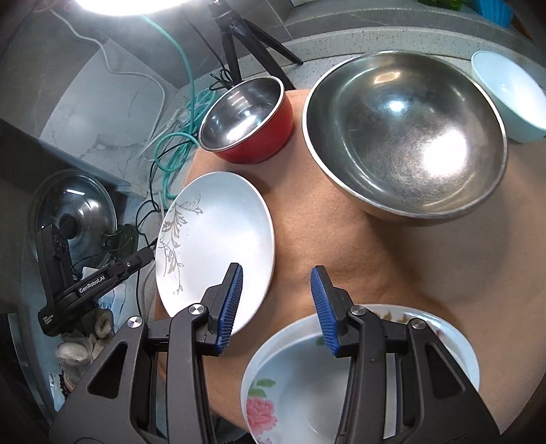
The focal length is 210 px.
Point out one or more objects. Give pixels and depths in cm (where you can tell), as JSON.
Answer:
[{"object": "red bowl", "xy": [249, 116], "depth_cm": 23.7}, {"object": "large steel bowl", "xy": [406, 137], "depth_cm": 13.6}, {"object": "pot lid", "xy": [72, 219]}, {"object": "flowered bowl", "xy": [341, 376], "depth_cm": 12.3}, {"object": "pale blue bowl", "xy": [508, 96]}]

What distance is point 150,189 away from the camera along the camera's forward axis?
1.407ft

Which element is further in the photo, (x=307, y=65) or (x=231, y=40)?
(x=307, y=65)

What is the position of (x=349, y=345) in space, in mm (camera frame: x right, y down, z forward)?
(28, 48, 64)

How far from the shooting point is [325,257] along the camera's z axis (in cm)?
16.9

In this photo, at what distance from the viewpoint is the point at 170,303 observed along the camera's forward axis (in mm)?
219

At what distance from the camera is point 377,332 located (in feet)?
0.204

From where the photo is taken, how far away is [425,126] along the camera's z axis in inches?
4.88

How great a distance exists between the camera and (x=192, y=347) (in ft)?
0.184

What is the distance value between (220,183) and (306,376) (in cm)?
20.7

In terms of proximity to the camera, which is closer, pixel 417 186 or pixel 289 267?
pixel 417 186

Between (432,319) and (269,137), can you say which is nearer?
(432,319)

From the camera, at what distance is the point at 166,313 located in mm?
245

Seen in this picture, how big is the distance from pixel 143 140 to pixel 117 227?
250 millimetres

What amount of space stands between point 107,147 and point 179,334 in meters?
0.481

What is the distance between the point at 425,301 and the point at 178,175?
43.3cm

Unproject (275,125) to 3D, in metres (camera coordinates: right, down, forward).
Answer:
(0.002, -0.085, 0.182)

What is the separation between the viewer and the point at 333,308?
0.261 ft
